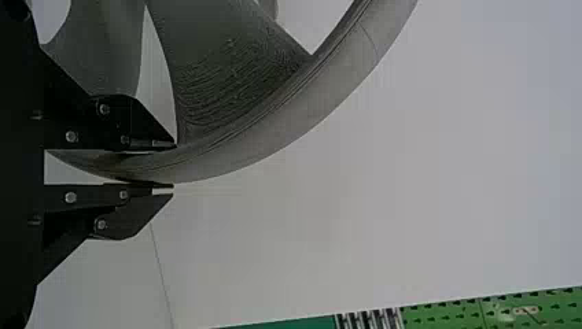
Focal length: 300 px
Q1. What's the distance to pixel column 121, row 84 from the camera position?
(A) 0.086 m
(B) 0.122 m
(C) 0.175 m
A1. C

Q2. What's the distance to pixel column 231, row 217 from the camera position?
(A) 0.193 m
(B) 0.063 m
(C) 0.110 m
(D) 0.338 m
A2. D

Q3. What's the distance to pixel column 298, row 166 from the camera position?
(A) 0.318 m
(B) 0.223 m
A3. A

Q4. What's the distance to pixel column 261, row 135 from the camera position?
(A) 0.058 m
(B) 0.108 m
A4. B

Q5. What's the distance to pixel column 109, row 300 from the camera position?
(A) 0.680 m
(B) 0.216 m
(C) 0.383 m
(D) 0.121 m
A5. C

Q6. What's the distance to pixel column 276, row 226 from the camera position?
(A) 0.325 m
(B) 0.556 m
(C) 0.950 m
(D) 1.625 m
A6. A

